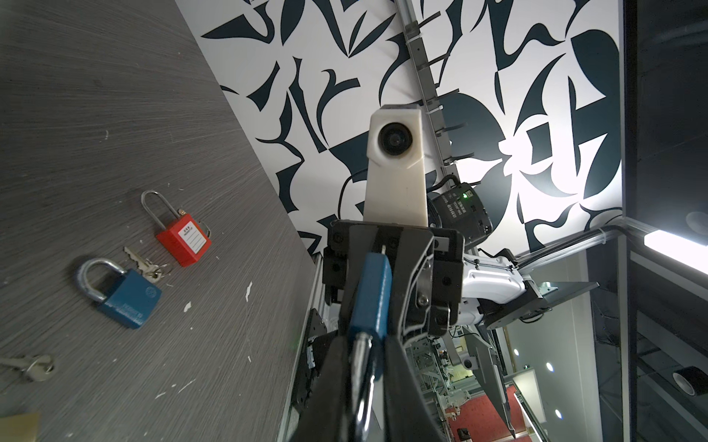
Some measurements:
Query: A person stands in front of the camera, facing it. Which of their hands, left or right, is nearer to the key near <151, 270>?
(a) left
(b) right
Result: b
Query: Relative to the padlock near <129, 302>, is a rightward gripper move in the camera view a move toward or away from it?
(a) away from
(b) toward
Result: a
